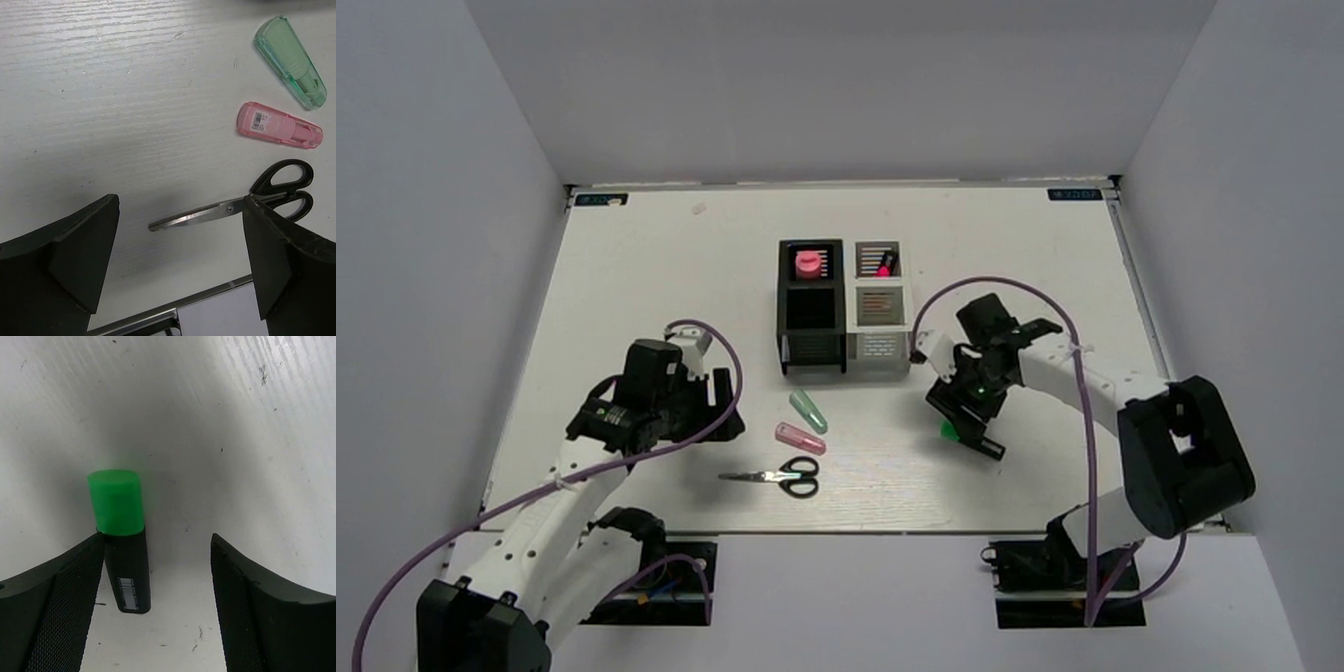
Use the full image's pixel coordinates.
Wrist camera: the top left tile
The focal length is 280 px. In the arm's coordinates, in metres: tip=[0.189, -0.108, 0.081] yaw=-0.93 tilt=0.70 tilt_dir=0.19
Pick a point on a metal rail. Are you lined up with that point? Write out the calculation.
Metal rail: at (202, 297)
Going straight down, the gripper lands at: (151, 168)
Error right in the image ≈ 0.045 m
Error up in the image ≈ -0.135 m
Image right, in the arm's axes = (cos(yaw), sin(yaw)) = (cos(-0.93), sin(-0.93)) = (0.598, -0.802)
Image up, in the arm's axes = (-sin(yaw), cos(yaw)) = (0.802, 0.598)
Move = error right · image right + error up · image up = 0.045 · (0.598, -0.802) + (-0.135) · (0.802, 0.598) = (-0.081, -0.117) m
Target = tip + move = (0.189, -0.108) + (-0.081, -0.117) = (0.108, -0.225) m
Distance to move = √((-0.081)² + (-0.117)²) = 0.142 m
Lined up (within 0.02 m)? 0.142 ≥ 0.02, so no
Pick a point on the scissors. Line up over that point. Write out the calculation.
Scissors: at (231, 208)
Going straight down, the gripper lands at: (151, 168)
Error right in the image ≈ 0.070 m
Error up in the image ≈ -0.042 m
Image right, in the arm's axes = (cos(yaw), sin(yaw)) = (cos(-0.93), sin(-0.93)) = (0.598, -0.802)
Image up, in the arm's axes = (-sin(yaw), cos(yaw)) = (0.802, 0.598)
Move = error right · image right + error up · image up = 0.070 · (0.598, -0.802) + (-0.042) · (0.802, 0.598) = (0.008, -0.081) m
Target = tip + move = (0.189, -0.108) + (0.008, -0.081) = (0.197, -0.189) m
Distance to move = √(0.008² + (-0.081)²) = 0.081 m
Lined up already (within 0.02 m)? 0.081 ≥ 0.02, so no
